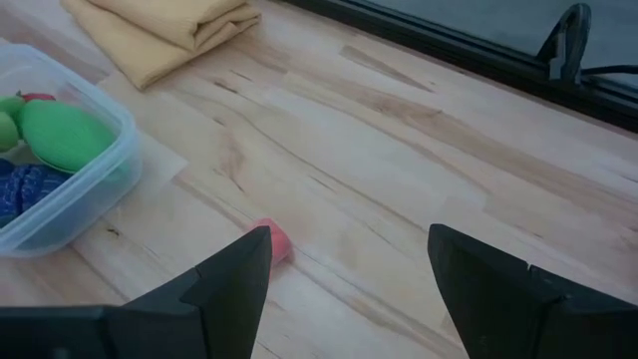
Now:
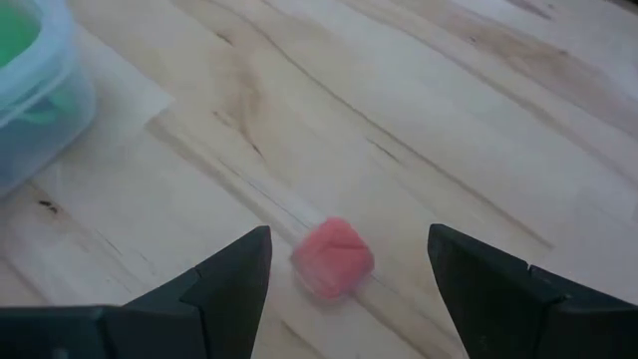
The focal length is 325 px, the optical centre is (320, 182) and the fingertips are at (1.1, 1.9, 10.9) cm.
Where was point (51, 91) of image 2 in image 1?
[121, 163]
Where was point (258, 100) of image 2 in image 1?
[241, 159]
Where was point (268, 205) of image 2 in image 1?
[248, 222]
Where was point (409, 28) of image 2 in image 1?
[337, 105]
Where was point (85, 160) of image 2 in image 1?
[135, 202]
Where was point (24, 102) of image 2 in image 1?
[109, 169]
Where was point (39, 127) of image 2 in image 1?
[111, 183]
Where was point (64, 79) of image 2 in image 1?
[128, 156]
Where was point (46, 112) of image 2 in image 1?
[116, 174]
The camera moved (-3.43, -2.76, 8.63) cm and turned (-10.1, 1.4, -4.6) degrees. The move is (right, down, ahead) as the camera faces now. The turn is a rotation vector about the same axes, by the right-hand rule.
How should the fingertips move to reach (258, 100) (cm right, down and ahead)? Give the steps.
In image 1: (241, 159)
Lens distortion: small
Corrected for the turn = (241, 159) rotated by (10.1, -1.4, 4.6) degrees = (235, 93)
Parallax in x = 235 − 258 = -23 px
Pixels from centre = 235 − 320 = -85 px
Depth = (focal length × move right − pixels from centre × move ahead) ÷ parallax = (325 × (-3.43) − (-85) × 8.63) ÷ (-23) = (-1114.75 − (-733.55)) ÷ (-23) = -381.2 ÷ (-23) = 16.6 cm
Right of the camera = (x − centre x) × depth ÷ focal length = (258 − 320) × 16.6 ÷ 325 = -3.2 cm
Down from the camera = (y − centre y) × depth ÷ focal length = (100 − 182) × 16.6 ÷ 325 = -4.2 cm
From the fingertips = (right, down, depth) − fingertips = (-3.2, -4.2, 16.6) − (1.1, 1.9, 10.9) = (-4.3, -6.1, 5.7) cm
Between the fingers? no
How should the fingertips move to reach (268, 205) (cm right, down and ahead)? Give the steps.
In image 1: (248, 222)
Lens distortion: small
Corrected for the turn = (248, 222) rotated by (10.1, -1.4, 4.6) degrees = (239, 158)
Parallax in y = 158 − 205 = -47 px
Pixels from centre = 158 − 182 = -24 px
Depth = (focal length × move down − pixels from centre × move ahead) ÷ parallax = (325 × (-2.76) − (-24) × 8.63) ÷ (-47) = (-897 − (-207.12)) ÷ (-47) = -689.88 ÷ (-47) = 14.7 cm
Right of the camera = (x − centre x) × depth ÷ focal length = (268 − 320) × 14.7 ÷ 325 = -2.4 cm
Down from the camera = (y − centre y) × depth ÷ focal length = (205 − 182) × 14.7 ÷ 325 = 1.0 cm
From the fingertips = (right, down, depth) − fingertips = (-2.4, 1.0, 14.7) − (1.1, 1.9, 10.9) = (-3.5, -0.9, 3.8) cm
Between the fingers? no
